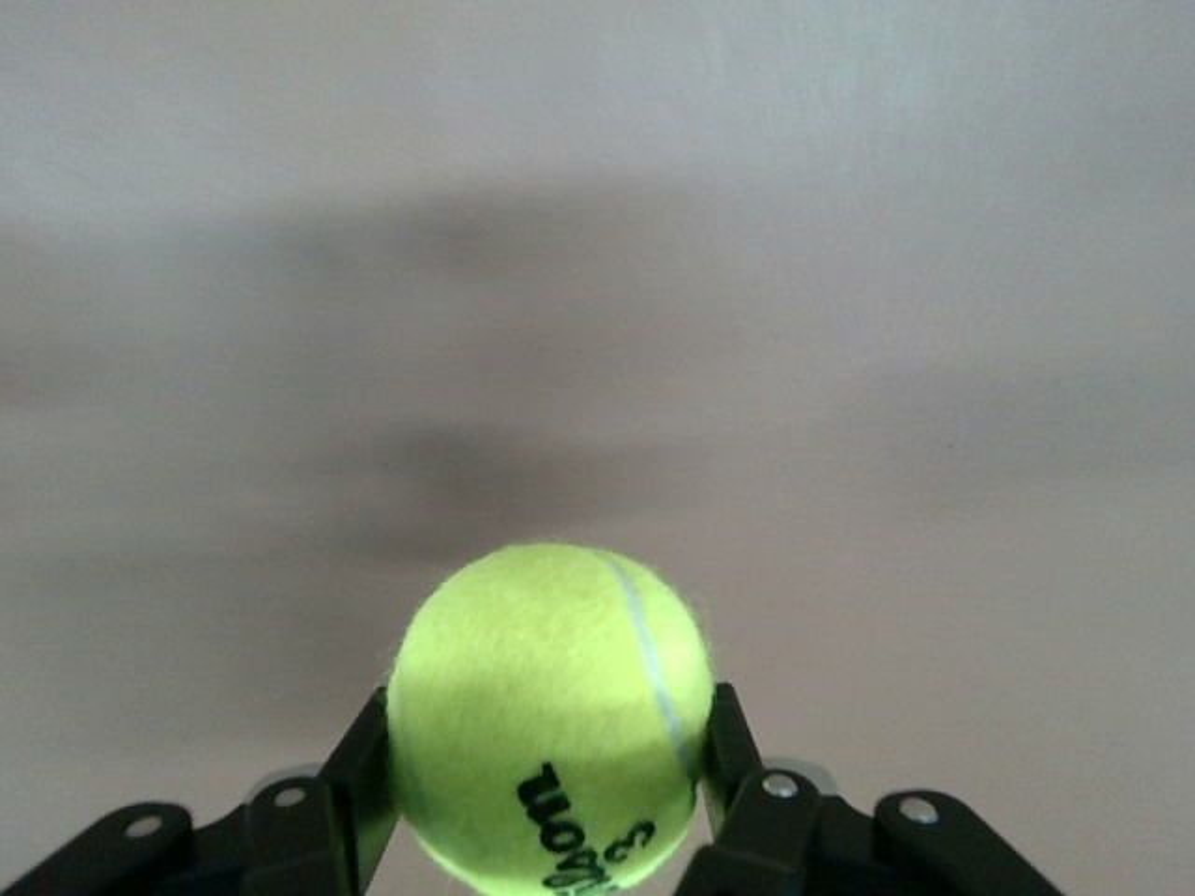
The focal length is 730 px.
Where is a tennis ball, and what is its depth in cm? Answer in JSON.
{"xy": [549, 691], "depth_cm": 12.3}
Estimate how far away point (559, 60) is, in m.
0.245
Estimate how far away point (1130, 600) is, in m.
0.322
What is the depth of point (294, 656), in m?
0.354
